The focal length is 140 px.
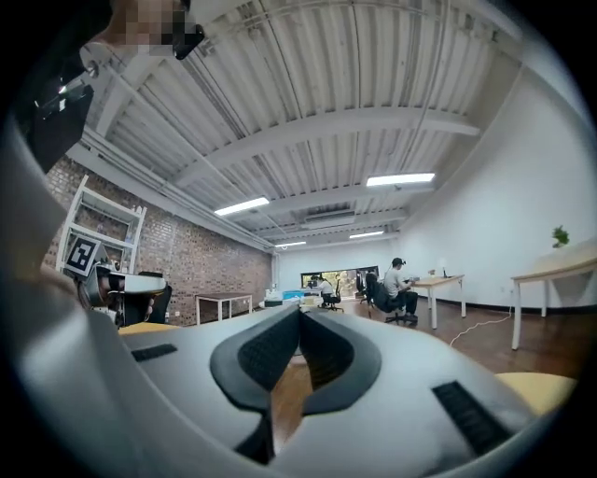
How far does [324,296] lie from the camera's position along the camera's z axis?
3.996 metres

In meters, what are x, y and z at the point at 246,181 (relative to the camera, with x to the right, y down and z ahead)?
(-1.036, -1.113, 2.625)

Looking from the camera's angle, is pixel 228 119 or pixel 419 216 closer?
pixel 228 119

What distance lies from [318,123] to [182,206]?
306.2 centimetres

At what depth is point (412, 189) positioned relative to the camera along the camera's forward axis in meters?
2.538

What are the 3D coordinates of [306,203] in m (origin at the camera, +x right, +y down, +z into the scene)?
(0.176, -0.745, 3.109)

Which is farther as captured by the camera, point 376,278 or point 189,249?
point 189,249

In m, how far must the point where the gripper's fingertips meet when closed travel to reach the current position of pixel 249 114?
2.099

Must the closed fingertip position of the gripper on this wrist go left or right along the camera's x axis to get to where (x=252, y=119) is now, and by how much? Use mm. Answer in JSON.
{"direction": "left", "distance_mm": 581}

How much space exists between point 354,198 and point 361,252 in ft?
9.594

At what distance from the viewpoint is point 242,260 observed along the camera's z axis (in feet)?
15.012

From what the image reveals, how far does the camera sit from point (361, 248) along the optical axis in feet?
16.945

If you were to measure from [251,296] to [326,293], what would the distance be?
6.999 ft

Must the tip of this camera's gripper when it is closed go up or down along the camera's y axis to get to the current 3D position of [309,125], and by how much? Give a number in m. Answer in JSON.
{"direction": "up", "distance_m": 1.378}

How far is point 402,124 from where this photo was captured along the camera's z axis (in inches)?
47.66

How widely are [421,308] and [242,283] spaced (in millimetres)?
5172

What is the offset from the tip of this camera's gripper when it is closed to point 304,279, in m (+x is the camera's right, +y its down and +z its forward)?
(0.241, 1.606, 5.281)

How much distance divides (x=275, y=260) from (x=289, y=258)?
0.691m

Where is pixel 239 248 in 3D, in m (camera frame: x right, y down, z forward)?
(-1.982, 0.387, 4.508)

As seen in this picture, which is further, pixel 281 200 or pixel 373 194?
pixel 281 200

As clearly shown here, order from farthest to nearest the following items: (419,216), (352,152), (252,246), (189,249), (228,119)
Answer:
(252,246) → (419,216) → (189,249) → (352,152) → (228,119)

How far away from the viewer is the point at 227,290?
3.613 meters

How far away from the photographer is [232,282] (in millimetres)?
3919

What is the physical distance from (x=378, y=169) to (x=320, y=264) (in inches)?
151.89

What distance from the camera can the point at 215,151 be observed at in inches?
70.11

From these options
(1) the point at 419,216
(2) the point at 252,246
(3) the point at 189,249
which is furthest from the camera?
(2) the point at 252,246

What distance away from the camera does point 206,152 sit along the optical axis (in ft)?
5.932
